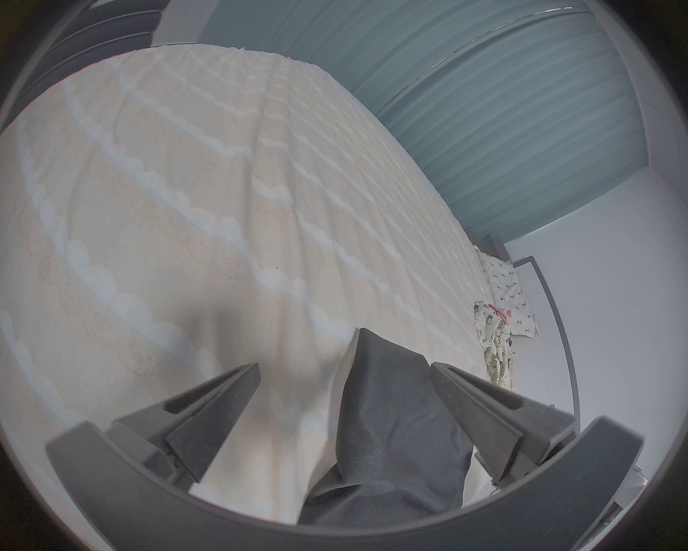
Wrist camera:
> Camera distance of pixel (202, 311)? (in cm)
Somewhere near 9.2 cm.
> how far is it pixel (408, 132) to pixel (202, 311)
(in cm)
The distance is about 150.4 cm.
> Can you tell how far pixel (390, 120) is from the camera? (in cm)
It's about 102.3 cm away.
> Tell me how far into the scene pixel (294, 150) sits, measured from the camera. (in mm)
209 mm or so.
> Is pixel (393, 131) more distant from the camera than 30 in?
Yes
